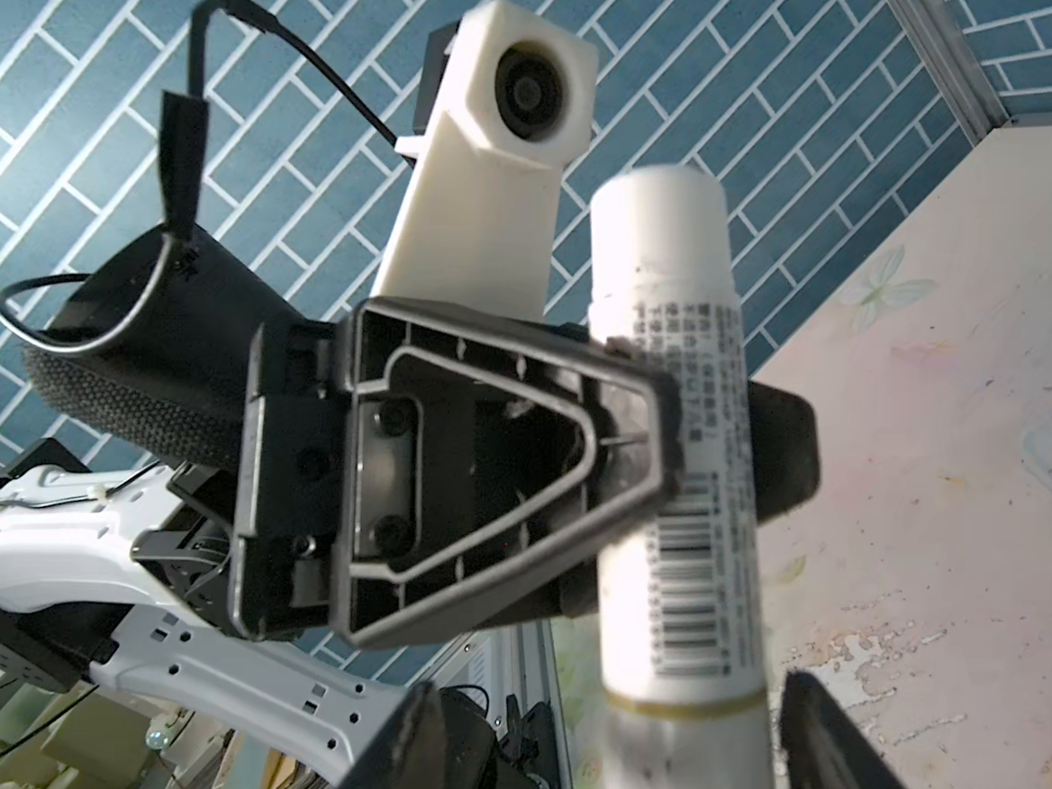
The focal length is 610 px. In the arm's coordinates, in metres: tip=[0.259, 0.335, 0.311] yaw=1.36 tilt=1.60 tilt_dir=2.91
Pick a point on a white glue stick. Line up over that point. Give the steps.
White glue stick: pixel (688, 770)
Going straight down, the gripper lands at: (597, 707)
Gap right in the image ≈ 0.012 m
Gap up in the image ≈ -0.011 m
Image right, in the arm's axes = (cos(yaw), sin(yaw)) = (cos(1.36), sin(1.36)) = (0.209, 0.978)
Image up, in the arm's axes = (-sin(yaw), cos(yaw)) = (-0.978, 0.209)
Move = gap right × image right + gap up × image up = 0.012 × (0.209, 0.978) + (-0.011) × (-0.978, 0.209) = (0.013, 0.009) m
New position = tip + move = (0.259, 0.335) + (0.013, 0.009) = (0.272, 0.344) m
Length of the move = √(0.013² + 0.009²) = 0.016 m
Already lined up (within 0.02 m)? 0.016 < 0.02, so yes
